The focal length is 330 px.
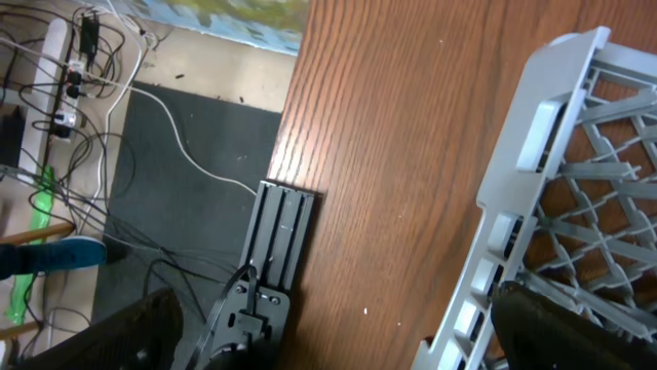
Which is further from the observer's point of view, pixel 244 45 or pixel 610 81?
pixel 244 45

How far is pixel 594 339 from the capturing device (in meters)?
0.061

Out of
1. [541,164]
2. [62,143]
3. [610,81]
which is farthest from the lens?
[62,143]

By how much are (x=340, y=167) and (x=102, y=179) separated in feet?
4.195

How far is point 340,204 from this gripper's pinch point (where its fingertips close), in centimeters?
26.1

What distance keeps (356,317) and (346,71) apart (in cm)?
26.1

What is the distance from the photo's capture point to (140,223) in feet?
4.099

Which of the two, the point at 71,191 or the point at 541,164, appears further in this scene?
the point at 71,191

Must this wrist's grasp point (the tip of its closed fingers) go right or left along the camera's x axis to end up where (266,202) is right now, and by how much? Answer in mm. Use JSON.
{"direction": "left", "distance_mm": 66}

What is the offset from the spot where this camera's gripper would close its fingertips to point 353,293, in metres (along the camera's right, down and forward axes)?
(0.026, 0.082, 0.263)

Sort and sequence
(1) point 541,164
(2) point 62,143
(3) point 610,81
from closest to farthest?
(1) point 541,164, (3) point 610,81, (2) point 62,143

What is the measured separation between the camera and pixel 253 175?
1.182 meters

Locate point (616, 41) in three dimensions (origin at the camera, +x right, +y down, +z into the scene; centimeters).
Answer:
(27.5, -13.8, 31.8)

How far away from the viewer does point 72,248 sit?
115.8 centimetres

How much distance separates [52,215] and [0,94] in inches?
19.55

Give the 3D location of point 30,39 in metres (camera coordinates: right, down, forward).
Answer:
(-1.172, -0.567, 1.289)

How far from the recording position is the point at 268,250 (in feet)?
1.142

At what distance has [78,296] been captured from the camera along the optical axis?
4.255 ft

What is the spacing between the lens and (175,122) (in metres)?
1.218

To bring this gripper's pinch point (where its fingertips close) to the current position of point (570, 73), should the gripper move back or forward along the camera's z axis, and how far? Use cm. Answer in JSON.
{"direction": "forward", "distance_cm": 14.3}

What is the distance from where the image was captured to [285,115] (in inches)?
14.08

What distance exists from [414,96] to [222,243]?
1.034 m

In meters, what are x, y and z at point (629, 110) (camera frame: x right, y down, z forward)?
(0.237, -0.059, 0.262)

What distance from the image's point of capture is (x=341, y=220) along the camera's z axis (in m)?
0.356

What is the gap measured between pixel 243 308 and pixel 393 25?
32.7 centimetres

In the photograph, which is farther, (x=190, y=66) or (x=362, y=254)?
(x=190, y=66)

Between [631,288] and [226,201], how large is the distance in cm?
110.5
